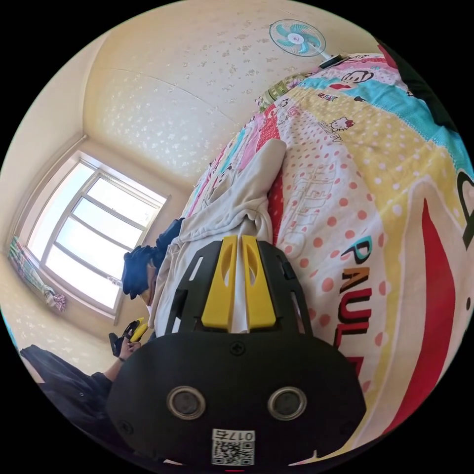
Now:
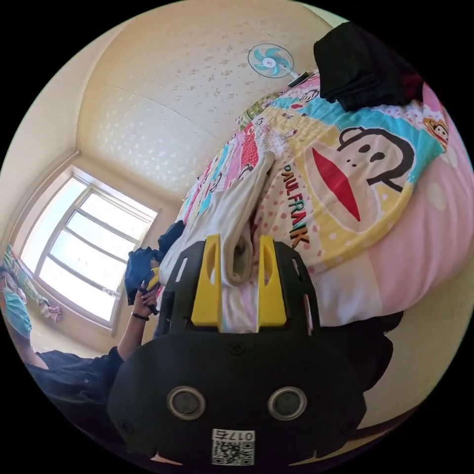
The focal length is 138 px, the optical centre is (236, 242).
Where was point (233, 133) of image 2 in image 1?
[251, 115]
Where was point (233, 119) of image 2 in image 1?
[252, 99]
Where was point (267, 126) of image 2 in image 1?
[296, 108]
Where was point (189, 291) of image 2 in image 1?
on the gripper
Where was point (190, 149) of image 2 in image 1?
[203, 132]
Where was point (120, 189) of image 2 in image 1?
[128, 174]
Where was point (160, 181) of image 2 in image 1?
[170, 166]
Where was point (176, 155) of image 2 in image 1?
[186, 138]
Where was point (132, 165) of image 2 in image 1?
[140, 148]
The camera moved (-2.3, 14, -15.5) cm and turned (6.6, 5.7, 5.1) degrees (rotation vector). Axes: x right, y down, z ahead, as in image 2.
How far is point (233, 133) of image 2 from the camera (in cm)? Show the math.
Same point in image 1: (251, 115)
Lens distortion: too large to triangulate
Estimated depth ≈ 131.6 cm
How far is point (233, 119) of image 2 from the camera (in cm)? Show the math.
Same point in image 1: (252, 99)
Lens distortion: too large to triangulate
Estimated depth ≈ 118.2 cm
